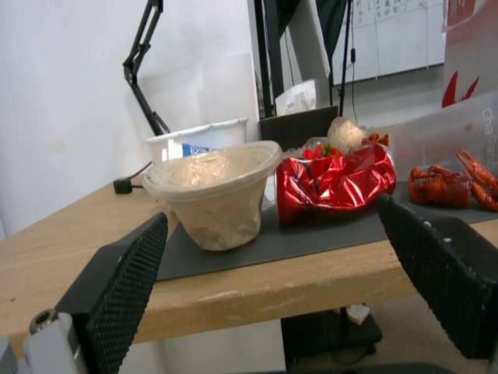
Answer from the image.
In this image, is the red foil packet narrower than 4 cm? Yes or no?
No.

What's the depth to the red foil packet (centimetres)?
27.1

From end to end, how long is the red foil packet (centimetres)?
12.3

